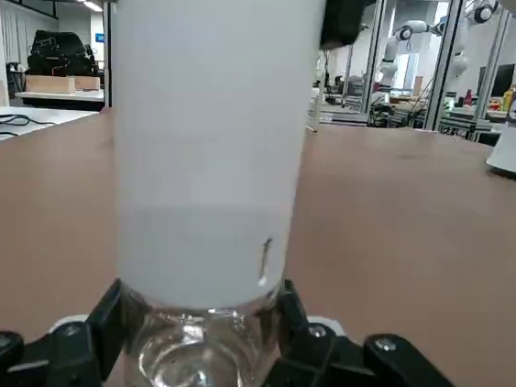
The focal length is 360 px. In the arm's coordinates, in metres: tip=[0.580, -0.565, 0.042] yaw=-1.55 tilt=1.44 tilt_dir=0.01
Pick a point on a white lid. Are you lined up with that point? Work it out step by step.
White lid: at (209, 117)
Spot straight below the gripper: (201, 382)
Error right in the image ~ 0.000 m
Error up in the image ~ -0.036 m, ignoring height (the point only appears above the landing spot because of the viewpoint)
Image right, in the arm's axes = (cos(yaw), sin(yaw)) = (cos(-1.55), sin(-1.55)) = (0.021, -1.000)
Image up, in the arm's axes = (-sin(yaw), cos(yaw)) = (1.000, 0.021)
Move = error right * image right + error up * image up = 0.000 * (0.021, -1.000) + (-0.036) * (1.000, 0.021) = (-0.036, -0.001) m
Goal = tip + move = (0.580, -0.565) + (-0.036, -0.001) = (0.544, -0.566) m
Distance to move = sqrt((-0.036)**2 + (-0.001)**2) = 0.036 m
Lined up (within 0.02 m)? 0.036 >= 0.02, so no
